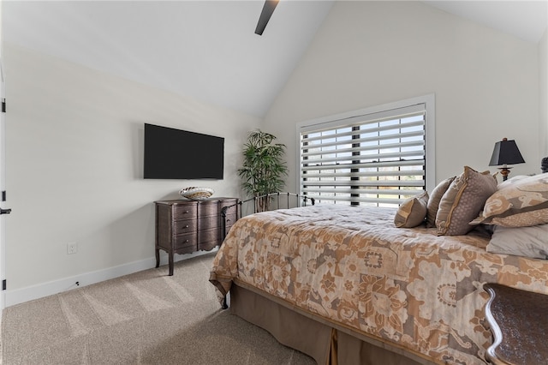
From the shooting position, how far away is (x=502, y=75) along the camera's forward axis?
259 centimetres

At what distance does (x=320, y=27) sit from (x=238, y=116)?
1.95 metres

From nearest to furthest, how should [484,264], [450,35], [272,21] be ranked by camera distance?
[484,264]
[450,35]
[272,21]

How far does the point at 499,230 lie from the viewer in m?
1.12

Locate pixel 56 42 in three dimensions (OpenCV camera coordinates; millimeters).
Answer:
(-2148, -1385, 2482)

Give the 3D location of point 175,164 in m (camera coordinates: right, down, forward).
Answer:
(-1.36, -0.25, 3.45)

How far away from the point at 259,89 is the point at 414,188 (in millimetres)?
2879

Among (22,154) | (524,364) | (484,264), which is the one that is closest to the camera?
(524,364)

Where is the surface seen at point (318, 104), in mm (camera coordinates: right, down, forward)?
(722, -1268, 4105)

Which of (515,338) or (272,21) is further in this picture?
(272,21)

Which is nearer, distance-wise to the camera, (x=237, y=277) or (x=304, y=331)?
(x=304, y=331)

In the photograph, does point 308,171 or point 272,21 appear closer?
point 272,21

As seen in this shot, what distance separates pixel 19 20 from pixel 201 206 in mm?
2455

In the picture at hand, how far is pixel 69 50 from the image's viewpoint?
2.58 m

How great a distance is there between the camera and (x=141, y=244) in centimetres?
322

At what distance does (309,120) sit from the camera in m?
4.21

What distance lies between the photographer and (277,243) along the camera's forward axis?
1719mm

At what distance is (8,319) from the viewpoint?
2045 mm

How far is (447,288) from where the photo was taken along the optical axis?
42.8 inches

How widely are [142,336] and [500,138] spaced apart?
375 centimetres

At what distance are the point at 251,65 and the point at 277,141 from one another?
4.55 feet

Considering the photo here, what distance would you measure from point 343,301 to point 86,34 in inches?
132

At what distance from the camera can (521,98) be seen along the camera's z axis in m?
2.50
